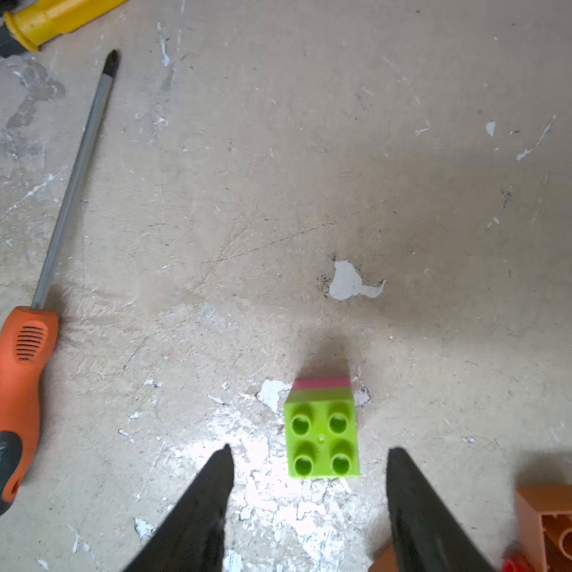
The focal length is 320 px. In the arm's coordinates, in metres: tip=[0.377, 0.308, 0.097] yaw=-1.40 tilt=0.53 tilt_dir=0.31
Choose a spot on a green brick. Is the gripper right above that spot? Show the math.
Green brick: at (322, 445)
Going straight down, the gripper lands at: (316, 415)
Gap right in the picture ≈ 0.003 m
Gap up in the picture ≈ -0.013 m
Picture right, in the arm's axes = (cos(yaw), sin(yaw)) = (cos(-1.40), sin(-1.40)) = (0.170, -0.985)
Picture up, in the arm's axes = (-sin(yaw), cos(yaw)) = (0.985, 0.170)
Move = gap right × picture right + gap up × picture up = 0.003 × (0.170, -0.985) + (-0.013) × (0.985, 0.170) = (-0.012, -0.005) m
Target = tip + move = (0.377, 0.308) + (-0.012, -0.005) = (0.365, 0.303) m
Distance to move = √((-0.012)² + (-0.005)²) = 0.013 m
Lined up (within 0.02 m)? 0.013 < 0.02, so yes
